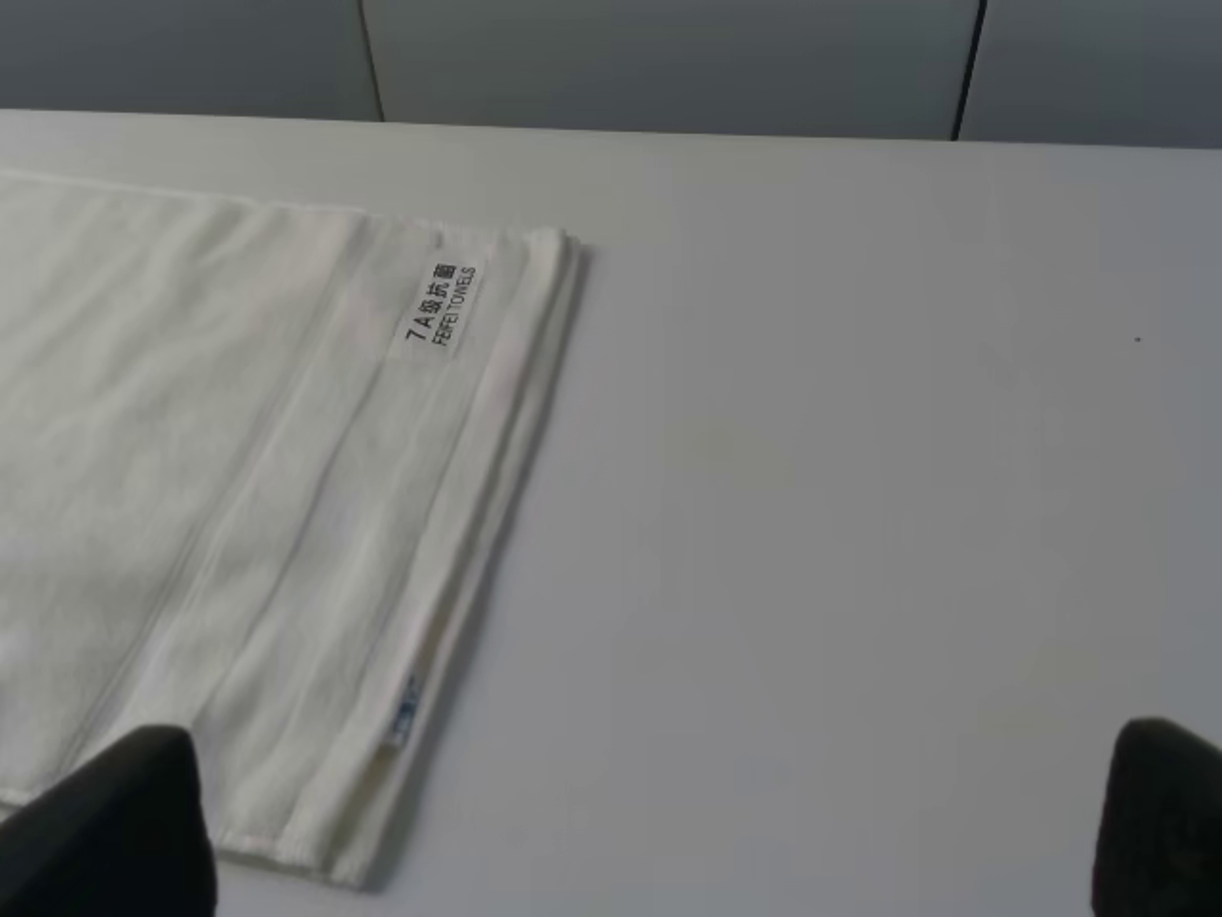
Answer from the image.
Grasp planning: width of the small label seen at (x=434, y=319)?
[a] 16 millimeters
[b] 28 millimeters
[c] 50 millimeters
b
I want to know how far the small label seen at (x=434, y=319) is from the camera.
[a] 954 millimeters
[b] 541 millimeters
b
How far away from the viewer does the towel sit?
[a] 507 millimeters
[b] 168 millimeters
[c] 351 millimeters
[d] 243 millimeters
a
